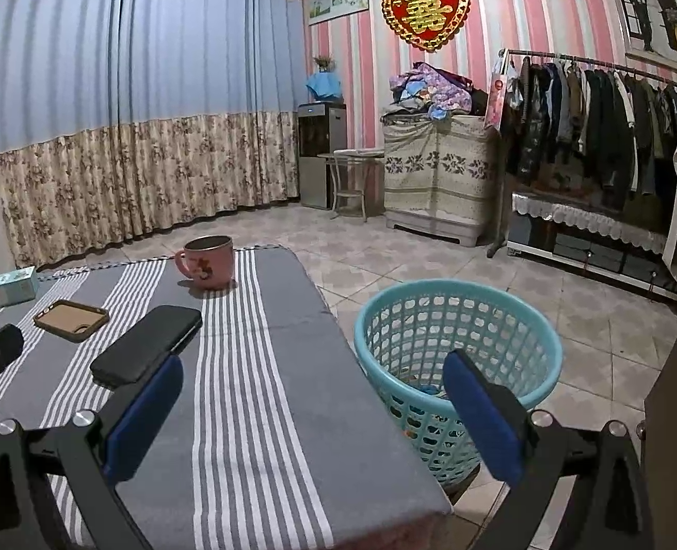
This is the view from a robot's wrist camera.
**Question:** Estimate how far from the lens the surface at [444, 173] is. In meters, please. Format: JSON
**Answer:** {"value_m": 1.955}

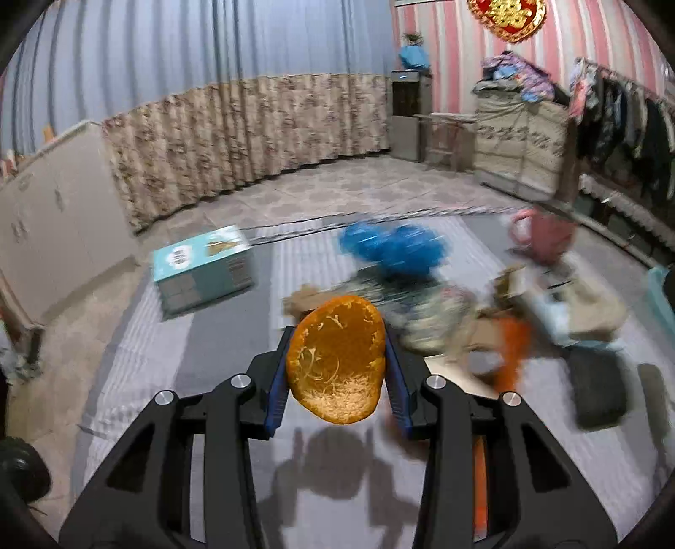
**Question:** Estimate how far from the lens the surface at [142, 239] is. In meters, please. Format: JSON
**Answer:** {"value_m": 1.512}

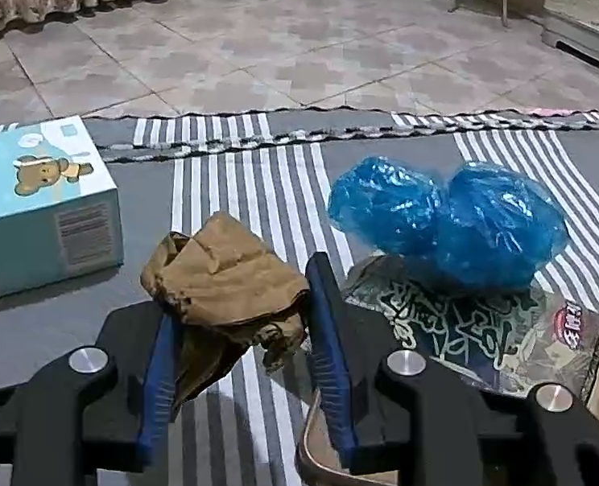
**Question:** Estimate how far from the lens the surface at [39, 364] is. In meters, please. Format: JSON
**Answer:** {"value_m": 0.177}

